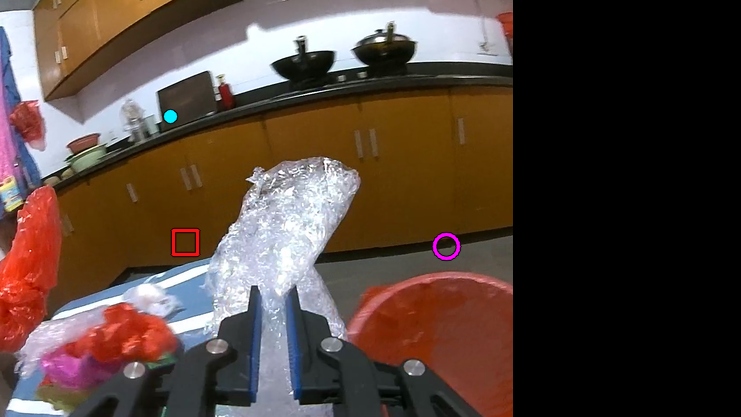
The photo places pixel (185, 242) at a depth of 55 inches.
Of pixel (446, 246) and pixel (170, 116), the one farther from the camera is pixel (170, 116).
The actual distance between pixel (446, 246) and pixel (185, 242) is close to 52 inches.
